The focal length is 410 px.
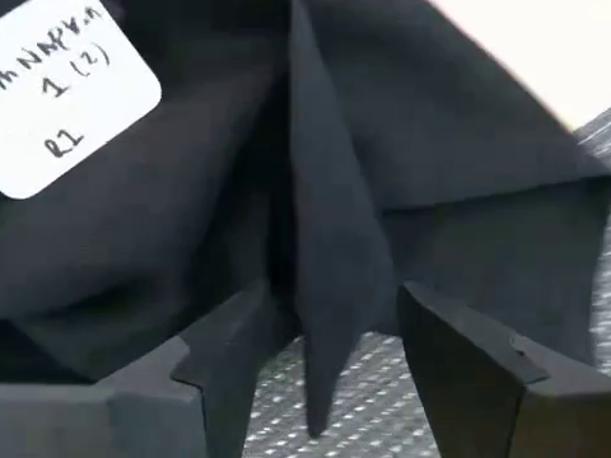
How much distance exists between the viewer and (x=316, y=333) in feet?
0.427

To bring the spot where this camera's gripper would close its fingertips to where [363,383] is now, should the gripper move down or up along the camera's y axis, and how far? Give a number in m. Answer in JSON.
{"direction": "down", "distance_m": 0.040}

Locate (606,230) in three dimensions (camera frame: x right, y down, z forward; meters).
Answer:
(0.121, 0.001, 0.168)

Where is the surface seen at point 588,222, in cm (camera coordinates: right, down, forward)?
(11.3, -0.3, 16.7)

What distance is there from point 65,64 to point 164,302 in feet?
0.235

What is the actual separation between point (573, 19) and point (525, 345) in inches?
6.52

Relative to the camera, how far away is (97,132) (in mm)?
111

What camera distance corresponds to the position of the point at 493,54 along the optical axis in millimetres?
171

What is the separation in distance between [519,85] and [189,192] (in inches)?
5.11

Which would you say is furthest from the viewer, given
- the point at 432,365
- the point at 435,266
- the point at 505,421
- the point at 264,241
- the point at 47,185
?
the point at 435,266

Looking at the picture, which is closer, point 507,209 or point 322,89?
point 322,89

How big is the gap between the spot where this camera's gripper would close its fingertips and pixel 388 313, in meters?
0.053

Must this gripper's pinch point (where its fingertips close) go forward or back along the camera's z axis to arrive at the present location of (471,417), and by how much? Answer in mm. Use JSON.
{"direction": "back", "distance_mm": 38}

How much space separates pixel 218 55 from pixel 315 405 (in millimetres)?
119

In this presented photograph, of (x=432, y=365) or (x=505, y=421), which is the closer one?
(x=505, y=421)

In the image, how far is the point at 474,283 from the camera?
16.2 centimetres

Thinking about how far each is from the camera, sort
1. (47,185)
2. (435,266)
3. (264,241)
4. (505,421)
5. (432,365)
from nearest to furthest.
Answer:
(505,421) < (432,365) < (47,185) < (264,241) < (435,266)

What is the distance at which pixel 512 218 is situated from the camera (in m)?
0.164

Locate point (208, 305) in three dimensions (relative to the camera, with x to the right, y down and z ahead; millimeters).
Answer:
(-32, 25, 133)

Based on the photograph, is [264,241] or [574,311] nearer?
[264,241]

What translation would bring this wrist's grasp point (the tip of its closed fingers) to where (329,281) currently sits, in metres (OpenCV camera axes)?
(0.000, -0.004, 0.019)

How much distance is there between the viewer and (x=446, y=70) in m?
0.152

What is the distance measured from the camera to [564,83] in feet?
0.564

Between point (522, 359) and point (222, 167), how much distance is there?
0.093 metres

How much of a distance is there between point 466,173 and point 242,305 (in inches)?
4.25

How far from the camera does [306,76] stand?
12.0 cm

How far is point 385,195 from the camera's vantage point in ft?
0.496
